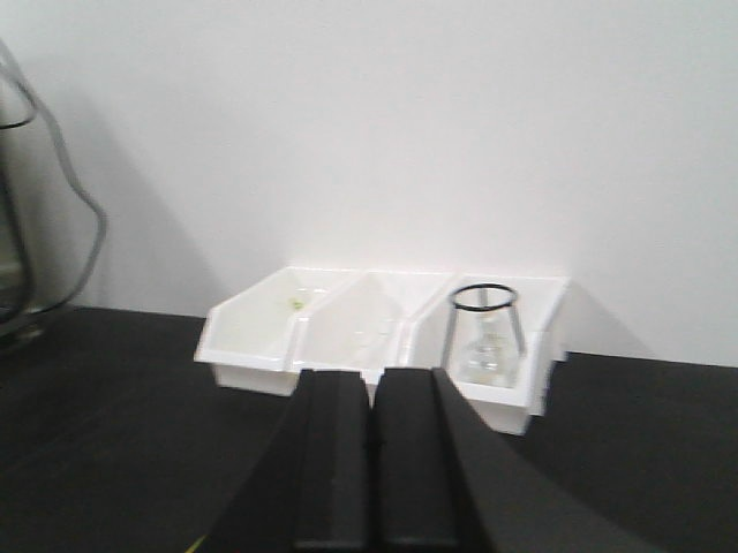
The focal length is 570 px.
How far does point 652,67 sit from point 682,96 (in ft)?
0.15

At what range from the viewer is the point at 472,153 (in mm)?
785

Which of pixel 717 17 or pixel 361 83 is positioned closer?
pixel 717 17

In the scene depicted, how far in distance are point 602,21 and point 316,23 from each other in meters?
0.39

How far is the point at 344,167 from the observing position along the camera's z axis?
0.88m

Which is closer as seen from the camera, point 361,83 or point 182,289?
point 361,83

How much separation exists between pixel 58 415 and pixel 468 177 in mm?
679

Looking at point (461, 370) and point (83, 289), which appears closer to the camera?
point (461, 370)

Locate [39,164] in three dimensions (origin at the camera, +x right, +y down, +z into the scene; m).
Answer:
(-0.696, -0.198, 1.210)

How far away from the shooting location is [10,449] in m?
0.76

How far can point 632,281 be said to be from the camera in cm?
74.3

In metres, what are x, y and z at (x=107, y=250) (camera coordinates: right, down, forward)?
(-0.547, -0.016, 1.196)

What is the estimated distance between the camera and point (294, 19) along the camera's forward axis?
2.775ft

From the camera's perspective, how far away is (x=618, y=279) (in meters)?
0.75

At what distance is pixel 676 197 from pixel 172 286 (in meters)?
0.89

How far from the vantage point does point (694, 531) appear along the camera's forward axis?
19.23 inches

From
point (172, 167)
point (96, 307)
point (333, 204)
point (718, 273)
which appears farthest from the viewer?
point (96, 307)

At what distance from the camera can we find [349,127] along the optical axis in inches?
33.74

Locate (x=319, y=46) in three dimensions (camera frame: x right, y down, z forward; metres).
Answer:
(-0.074, -0.311, 0.840)

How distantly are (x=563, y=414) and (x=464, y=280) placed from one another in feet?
0.77

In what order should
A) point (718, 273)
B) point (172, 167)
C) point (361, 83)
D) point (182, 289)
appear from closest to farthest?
1. point (718, 273)
2. point (361, 83)
3. point (172, 167)
4. point (182, 289)

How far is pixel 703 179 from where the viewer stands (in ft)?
2.20

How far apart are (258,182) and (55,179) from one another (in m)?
0.52
